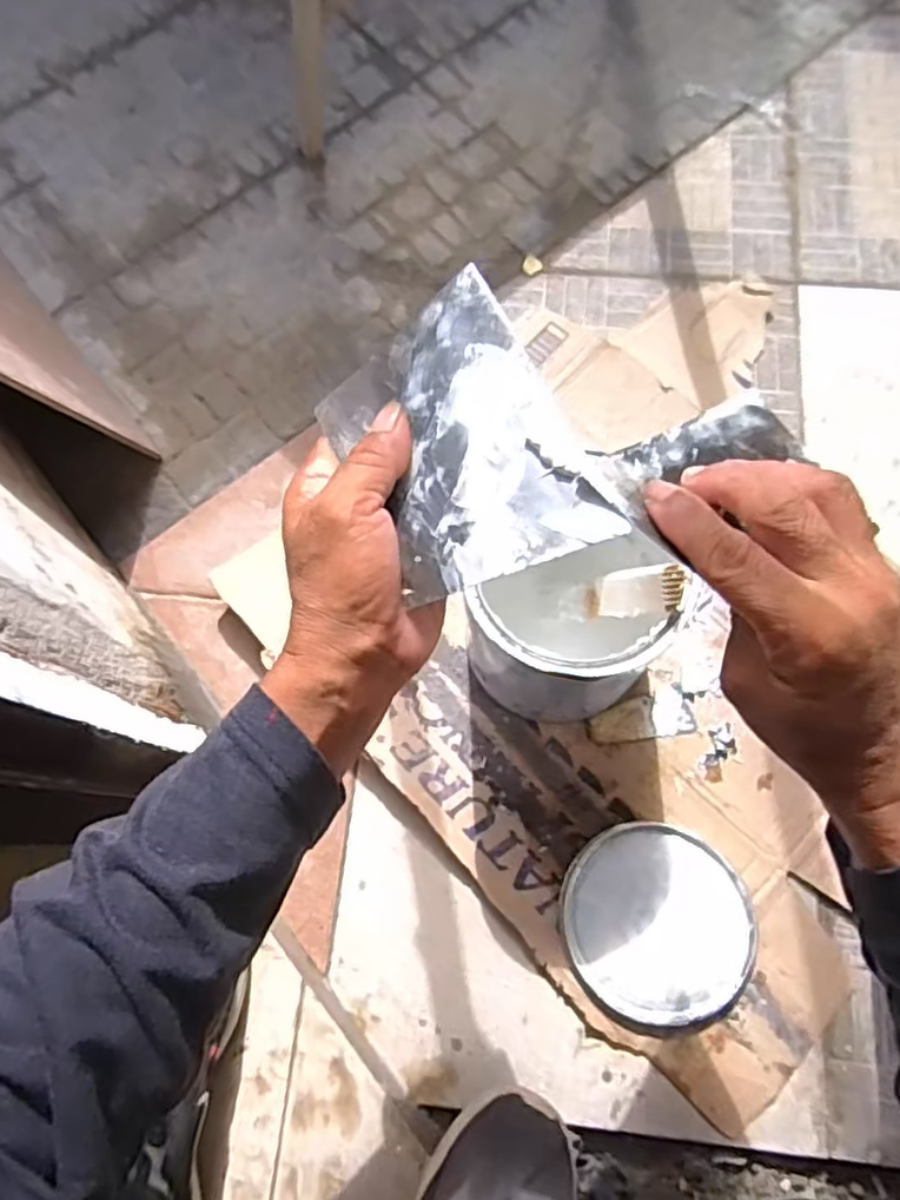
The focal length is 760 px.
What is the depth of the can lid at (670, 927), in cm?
61.0
